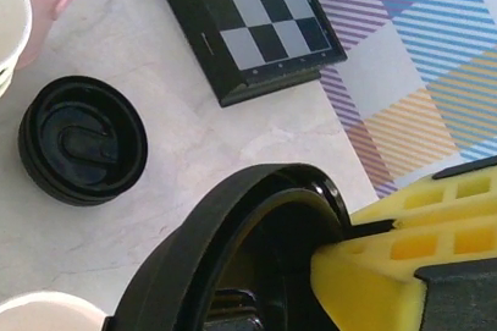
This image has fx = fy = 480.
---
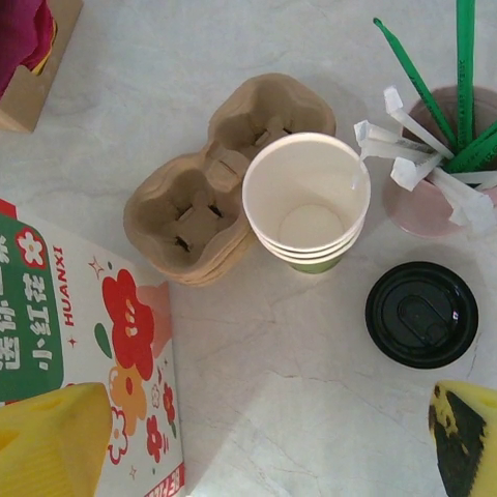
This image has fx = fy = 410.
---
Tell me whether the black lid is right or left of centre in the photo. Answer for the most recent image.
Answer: right
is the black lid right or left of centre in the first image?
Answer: left
